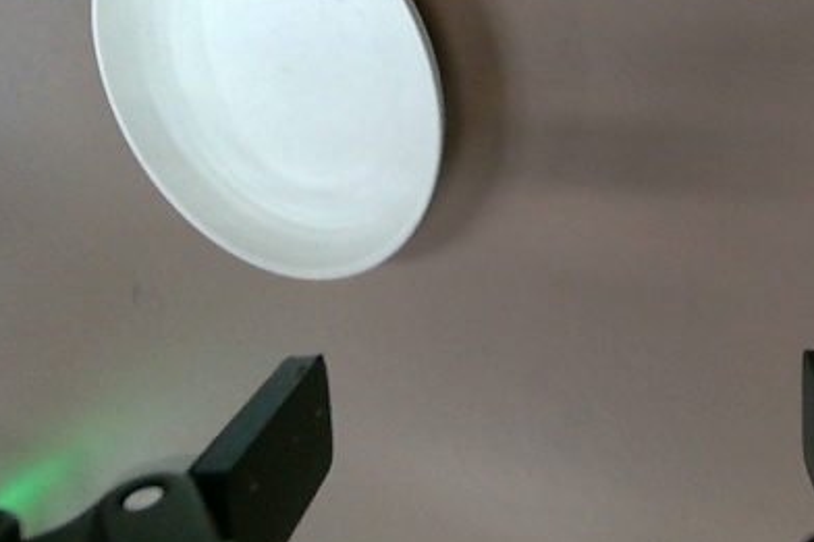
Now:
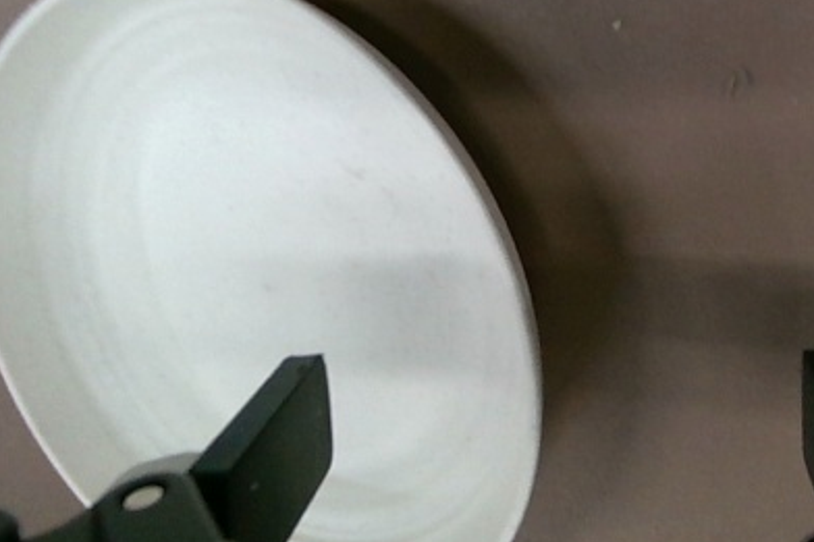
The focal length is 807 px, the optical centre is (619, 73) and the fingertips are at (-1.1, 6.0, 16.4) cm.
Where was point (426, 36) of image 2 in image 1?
out of view
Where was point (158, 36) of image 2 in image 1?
out of view
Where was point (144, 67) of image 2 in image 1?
out of view
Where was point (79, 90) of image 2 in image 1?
out of view
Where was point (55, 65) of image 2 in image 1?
out of view
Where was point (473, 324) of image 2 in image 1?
[408, 90]
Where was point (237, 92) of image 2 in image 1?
out of view
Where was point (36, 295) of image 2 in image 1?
[137, 76]
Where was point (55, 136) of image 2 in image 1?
out of view
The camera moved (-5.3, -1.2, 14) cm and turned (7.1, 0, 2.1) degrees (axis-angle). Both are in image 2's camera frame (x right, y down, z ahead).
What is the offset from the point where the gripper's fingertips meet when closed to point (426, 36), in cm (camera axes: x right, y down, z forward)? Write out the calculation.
Same point in image 1: out of view, so can't triangulate
Depth: about 20.3 cm
Right of the camera = (x - centre x) * depth / focal length = (426 - 619) * 20.3 / 807 = -4.9 cm
Down from the camera = (y - centre y) * depth / focal length = (36 - 73) * 20.3 / 807 = -0.9 cm
From the fingertips = (right, down, depth) - fingertips = (-4.9, -0.9, 20.3) - (-1.1, 6.0, 16.4) = (-3.8, -6.9, 3.9) cm
If I closed now, would that point be between the fingertips? no
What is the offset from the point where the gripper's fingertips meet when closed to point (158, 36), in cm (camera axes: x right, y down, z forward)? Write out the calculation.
Same point in image 1: out of view, so can't triangulate
Depth: about 21.9 cm
Right of the camera = (x - centre x) * depth / focal length = (158 - 619) * 21.9 / 807 = -12.5 cm
Down from the camera = (y - centre y) * depth / focal length = (36 - 73) * 21.9 / 807 = -1.0 cm
From the fingertips = (right, down, depth) - fingertips = (-12.5, -1.0, 21.9) - (-1.1, 6.0, 16.4) = (-11.4, -7.0, 5.5) cm
If I closed now, would that point be between the fingertips? no
